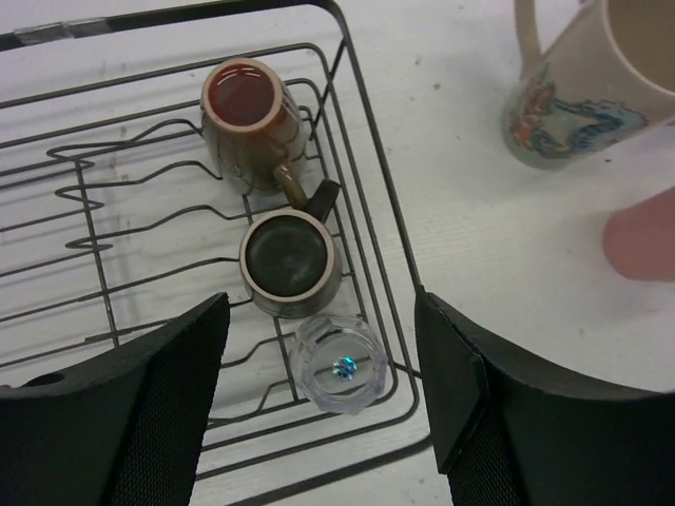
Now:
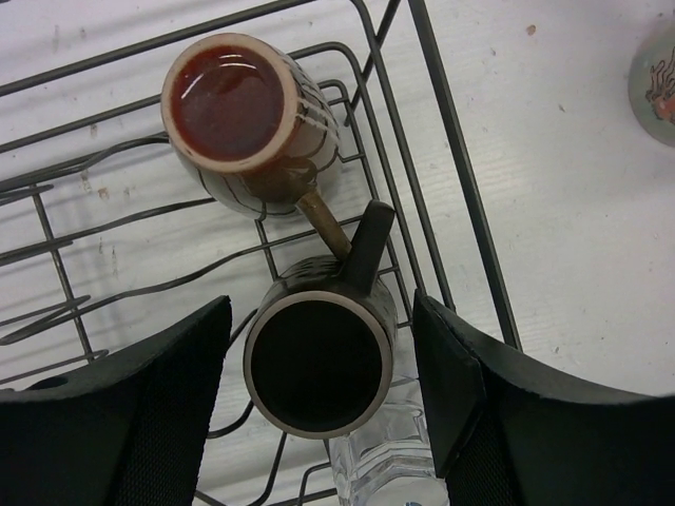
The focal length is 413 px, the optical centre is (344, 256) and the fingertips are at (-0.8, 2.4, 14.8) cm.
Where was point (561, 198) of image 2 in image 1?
[458, 196]
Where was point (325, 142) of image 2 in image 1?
[297, 135]
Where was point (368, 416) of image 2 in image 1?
[319, 287]
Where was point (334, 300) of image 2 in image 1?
[300, 215]
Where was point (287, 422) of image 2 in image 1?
[267, 286]
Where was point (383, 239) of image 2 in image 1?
[332, 196]
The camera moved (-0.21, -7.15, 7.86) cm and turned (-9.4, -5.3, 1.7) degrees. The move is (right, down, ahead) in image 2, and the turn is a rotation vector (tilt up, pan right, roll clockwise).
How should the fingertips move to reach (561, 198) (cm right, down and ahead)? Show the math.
In image 1: (458, 196)
Lens distortion: small
With the camera's turn undone = (458, 196) rotated by (9.4, 5.3, -1.7) degrees = (503, 117)
Shift in y = 117 - 198 = -81 px
Pixels from centre = 117 - 256 = -139 px
Depth = (focal length * move down - pixels from centre * move ahead) / shift = (413 * (-7.15) - (-139) * 7.86) / (-81) = (-2952.95 - (-1092.54)) / (-81) = -1860.41 / (-81) = 23.0 cm
Right of the camera = (x - centre x) * depth / focal length = (561 - 344) * 23.0 / 413 = 12.1 cm
Down from the camera = (y - centre y) * depth / focal length = (198 - 256) * 23.0 / 413 = -3.2 cm
Offset = (right, down, depth) - fingertips = (12.1, -3.2, 23.0) - (-0.8, 2.4, 14.8) = (12.9, -5.6, 8.2) cm
Would the fingertips close on that exact spot? no
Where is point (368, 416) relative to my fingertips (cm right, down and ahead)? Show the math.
In image 1: (319, 287)
Lens distortion: small
With the camera's turn undone = (319, 287) rotated by (9.4, 5.3, -1.7) degrees = (357, 219)
Shift in y = 219 - 416 = -197 px
Pixels from centre = 219 - 256 = -37 px
Depth = (focal length * move down - pixels from centre * move ahead) / shift = (413 * (-7.15) - (-37) * 7.86) / (-197) = (-2952.95 - (-290.82)) / (-197) = -2662.13 / (-197) = 13.5 cm
Right of the camera = (x - centre x) * depth / focal length = (368 - 344) * 13.5 / 413 = 0.8 cm
Down from the camera = (y - centre y) * depth / focal length = (416 - 256) * 13.5 / 413 = 5.2 cm
Offset = (right, down, depth) - fingertips = (0.8, 5.2, 13.5) - (-0.8, 2.4, 14.8) = (1.6, 2.8, -1.3) cm
Would the fingertips close on that exact spot? maybe
